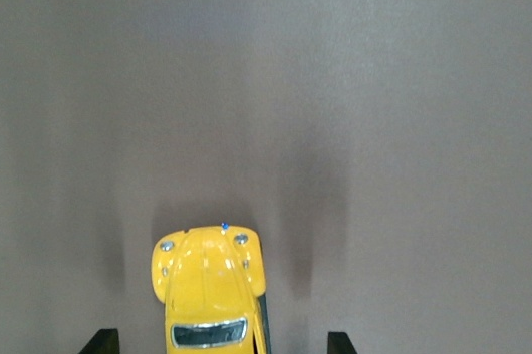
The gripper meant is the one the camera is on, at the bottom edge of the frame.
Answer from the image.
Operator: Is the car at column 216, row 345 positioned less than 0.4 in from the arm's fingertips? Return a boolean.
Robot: False
